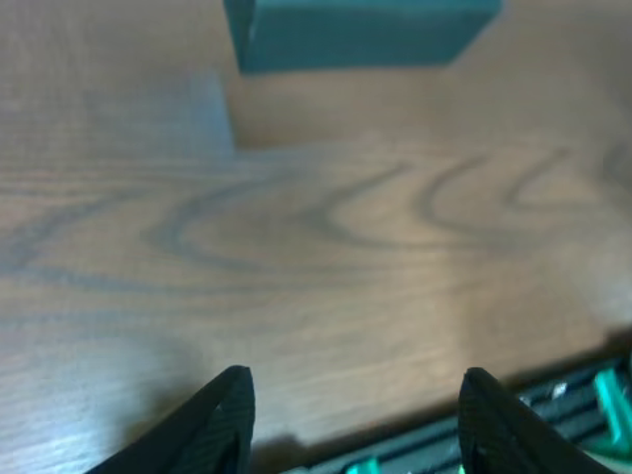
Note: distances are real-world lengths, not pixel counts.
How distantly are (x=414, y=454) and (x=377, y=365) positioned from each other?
2.66 inches

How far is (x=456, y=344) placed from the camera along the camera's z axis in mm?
349

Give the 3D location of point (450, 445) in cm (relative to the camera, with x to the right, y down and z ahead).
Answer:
(10.1, 15.6, 31.0)

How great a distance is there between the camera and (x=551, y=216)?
15.87 inches

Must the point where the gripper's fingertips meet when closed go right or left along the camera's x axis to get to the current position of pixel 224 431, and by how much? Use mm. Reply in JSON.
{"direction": "left", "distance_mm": 24}

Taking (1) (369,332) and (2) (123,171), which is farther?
(1) (369,332)

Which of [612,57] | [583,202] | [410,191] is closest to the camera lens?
[410,191]

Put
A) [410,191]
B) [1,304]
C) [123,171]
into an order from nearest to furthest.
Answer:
[1,304] < [123,171] < [410,191]

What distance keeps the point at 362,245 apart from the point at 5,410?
0.828 feet

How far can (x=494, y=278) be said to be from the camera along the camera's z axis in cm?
37.1

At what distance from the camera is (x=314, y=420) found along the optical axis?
1.009 ft

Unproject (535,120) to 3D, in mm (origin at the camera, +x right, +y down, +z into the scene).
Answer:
(228, -121, 424)

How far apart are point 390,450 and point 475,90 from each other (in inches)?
13.22

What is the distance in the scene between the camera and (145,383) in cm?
28.7

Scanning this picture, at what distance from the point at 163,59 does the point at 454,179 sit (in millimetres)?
261

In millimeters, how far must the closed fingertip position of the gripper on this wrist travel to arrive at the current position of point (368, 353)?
242

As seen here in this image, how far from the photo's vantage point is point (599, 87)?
1.514 ft

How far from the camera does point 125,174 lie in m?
0.311

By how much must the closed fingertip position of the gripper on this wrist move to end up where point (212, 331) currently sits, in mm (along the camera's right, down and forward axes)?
(-78, 32, 209)

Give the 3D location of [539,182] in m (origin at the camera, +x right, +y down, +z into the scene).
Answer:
(0.223, -0.055, 0.408)

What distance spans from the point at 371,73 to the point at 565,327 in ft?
0.971

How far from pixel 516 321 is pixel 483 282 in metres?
0.047

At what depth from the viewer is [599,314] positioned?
0.394m

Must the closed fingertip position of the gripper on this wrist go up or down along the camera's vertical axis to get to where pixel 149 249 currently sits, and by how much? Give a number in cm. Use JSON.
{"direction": "up", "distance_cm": 2.5}

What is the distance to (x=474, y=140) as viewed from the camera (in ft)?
1.307

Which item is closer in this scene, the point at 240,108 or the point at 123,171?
the point at 123,171

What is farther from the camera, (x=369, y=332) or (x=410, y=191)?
(x=410, y=191)
